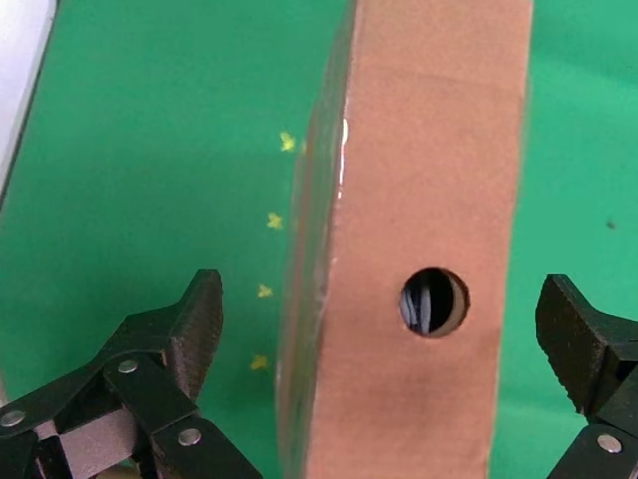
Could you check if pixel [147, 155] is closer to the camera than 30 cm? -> no
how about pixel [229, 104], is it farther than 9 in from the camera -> yes
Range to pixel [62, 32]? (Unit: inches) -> 15.6 in
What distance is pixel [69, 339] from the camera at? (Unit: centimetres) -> 37.7 cm
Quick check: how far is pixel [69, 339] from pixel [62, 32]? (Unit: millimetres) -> 232 mm
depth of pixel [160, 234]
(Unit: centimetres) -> 38.4 cm
